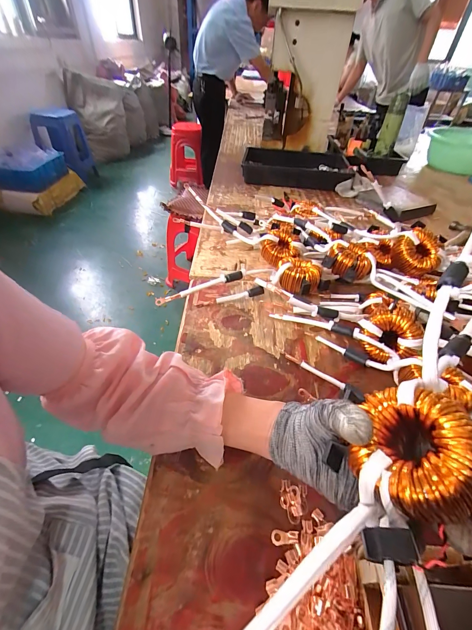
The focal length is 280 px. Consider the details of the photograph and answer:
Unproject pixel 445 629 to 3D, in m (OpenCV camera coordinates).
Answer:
(0.121, 0.181, 0.160)

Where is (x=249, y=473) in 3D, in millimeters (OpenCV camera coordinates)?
(15, 170, 298)

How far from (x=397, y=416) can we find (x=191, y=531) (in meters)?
0.211

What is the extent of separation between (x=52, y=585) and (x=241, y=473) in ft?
0.685

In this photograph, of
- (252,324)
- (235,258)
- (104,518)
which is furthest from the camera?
(235,258)

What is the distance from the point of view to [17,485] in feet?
0.697

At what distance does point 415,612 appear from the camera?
180mm

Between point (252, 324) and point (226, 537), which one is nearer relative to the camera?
point (226, 537)

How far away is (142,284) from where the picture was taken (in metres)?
1.564

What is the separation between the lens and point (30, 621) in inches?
9.81

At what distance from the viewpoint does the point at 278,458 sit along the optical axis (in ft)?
0.845

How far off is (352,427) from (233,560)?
177 millimetres

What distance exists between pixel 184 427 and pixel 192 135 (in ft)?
8.449

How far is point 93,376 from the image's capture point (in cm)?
26.9

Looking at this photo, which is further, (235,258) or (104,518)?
(235,258)

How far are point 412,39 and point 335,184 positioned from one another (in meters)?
1.145

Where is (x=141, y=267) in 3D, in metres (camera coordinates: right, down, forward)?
(-0.557, -0.279, 1.634)

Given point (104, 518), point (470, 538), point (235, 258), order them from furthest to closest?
1. point (235, 258)
2. point (104, 518)
3. point (470, 538)

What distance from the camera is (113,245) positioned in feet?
6.009

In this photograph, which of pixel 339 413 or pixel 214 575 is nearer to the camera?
pixel 339 413

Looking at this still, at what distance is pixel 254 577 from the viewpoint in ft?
0.783

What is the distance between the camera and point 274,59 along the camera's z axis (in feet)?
3.271

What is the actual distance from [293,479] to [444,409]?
0.180 m
